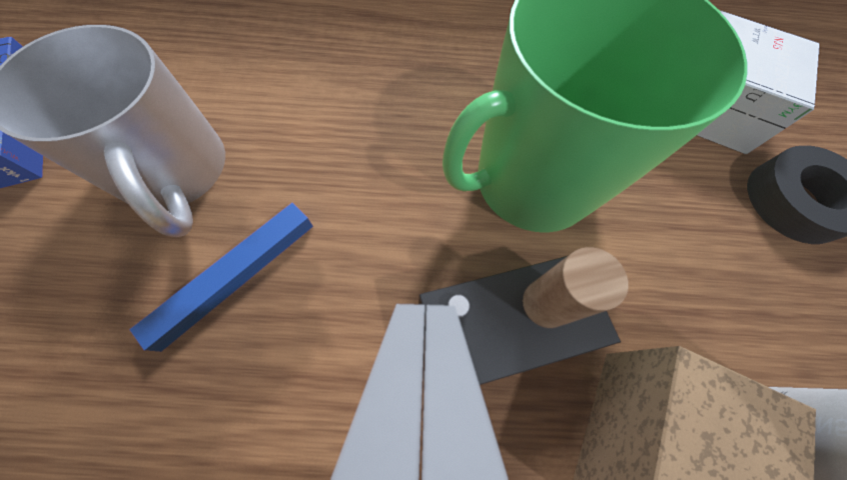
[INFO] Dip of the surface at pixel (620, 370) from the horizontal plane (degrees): 90
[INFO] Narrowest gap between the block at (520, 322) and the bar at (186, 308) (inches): 3.3
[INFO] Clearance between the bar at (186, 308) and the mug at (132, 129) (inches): 0.8
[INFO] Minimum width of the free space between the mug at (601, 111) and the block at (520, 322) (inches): 1.0
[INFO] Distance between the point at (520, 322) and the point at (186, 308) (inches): 6.7
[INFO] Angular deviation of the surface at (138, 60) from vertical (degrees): 0
